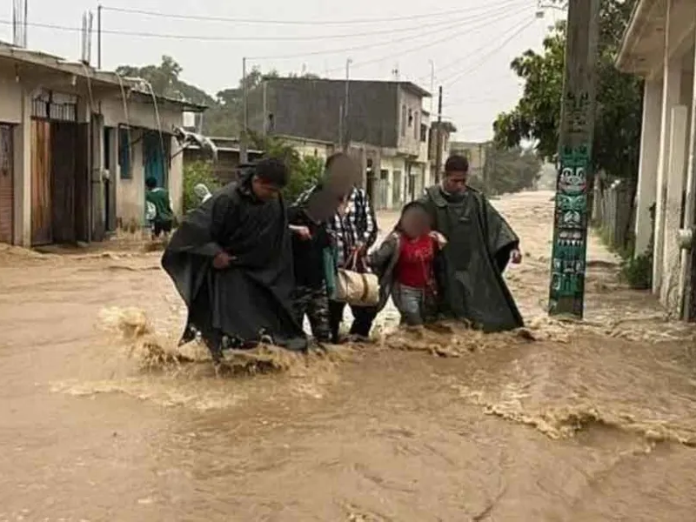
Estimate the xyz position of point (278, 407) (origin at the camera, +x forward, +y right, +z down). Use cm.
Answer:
(706, -42, 90)

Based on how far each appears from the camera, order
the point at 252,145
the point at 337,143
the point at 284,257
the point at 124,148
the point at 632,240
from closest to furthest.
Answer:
the point at 284,257 → the point at 632,240 → the point at 124,148 → the point at 252,145 → the point at 337,143

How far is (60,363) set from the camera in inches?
345

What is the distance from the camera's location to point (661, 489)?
5562mm

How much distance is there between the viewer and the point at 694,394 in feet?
26.1

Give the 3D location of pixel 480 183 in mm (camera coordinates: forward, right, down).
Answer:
(76887, 8850, -5194)

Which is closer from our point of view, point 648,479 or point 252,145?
point 648,479

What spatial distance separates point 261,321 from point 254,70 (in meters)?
57.7

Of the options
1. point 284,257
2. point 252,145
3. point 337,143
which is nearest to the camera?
point 284,257

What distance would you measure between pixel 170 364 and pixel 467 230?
2785 millimetres

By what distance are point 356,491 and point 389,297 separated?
4197mm

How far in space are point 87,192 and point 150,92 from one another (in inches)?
116

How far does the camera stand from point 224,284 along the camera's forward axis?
797 centimetres

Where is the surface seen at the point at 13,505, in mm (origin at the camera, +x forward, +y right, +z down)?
(5028, -1451, 1062)

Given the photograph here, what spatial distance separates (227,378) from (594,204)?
34192 millimetres

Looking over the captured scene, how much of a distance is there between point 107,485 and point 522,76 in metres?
21.7

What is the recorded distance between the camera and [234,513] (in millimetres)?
5015

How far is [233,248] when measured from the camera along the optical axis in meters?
8.03

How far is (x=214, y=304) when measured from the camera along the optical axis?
7939 mm

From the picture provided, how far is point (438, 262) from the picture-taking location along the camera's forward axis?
9.51m

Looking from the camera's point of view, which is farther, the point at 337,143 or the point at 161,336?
the point at 337,143

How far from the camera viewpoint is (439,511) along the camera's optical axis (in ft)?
16.7

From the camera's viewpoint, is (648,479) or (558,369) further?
(558,369)
